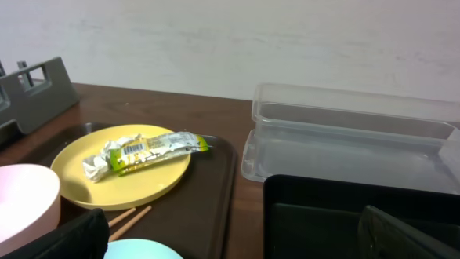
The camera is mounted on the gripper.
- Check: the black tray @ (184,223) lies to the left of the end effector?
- Yes
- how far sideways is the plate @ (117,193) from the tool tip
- Left by 14.3 cm
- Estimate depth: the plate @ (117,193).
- About 32.7 cm
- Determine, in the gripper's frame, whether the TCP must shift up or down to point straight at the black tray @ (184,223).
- Down
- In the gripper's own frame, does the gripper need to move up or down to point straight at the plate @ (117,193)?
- Down
